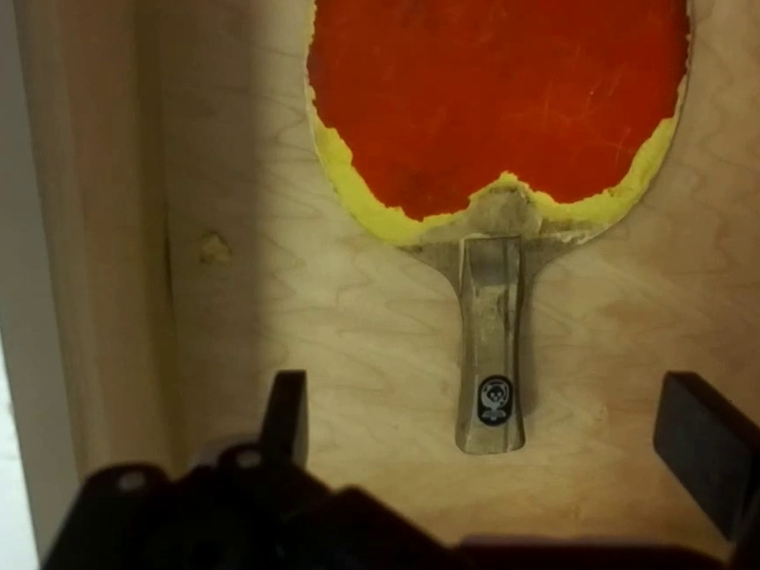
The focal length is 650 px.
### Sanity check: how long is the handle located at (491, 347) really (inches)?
4.0 inches.

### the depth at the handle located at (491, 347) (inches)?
11.3 inches.

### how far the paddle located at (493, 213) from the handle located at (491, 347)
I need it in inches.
2.3 inches.

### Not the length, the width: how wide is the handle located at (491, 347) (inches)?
1.0 inches.

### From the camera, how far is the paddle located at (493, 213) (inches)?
10.6 inches.

